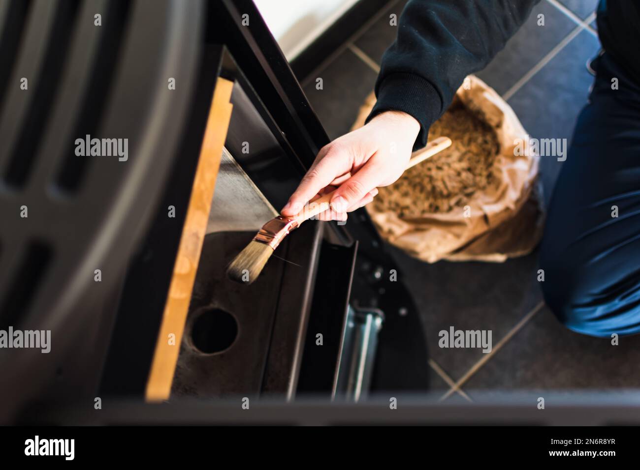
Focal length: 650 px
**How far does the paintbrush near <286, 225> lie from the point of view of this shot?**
62.6 centimetres

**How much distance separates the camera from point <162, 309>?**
48.8 centimetres

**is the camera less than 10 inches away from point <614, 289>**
no

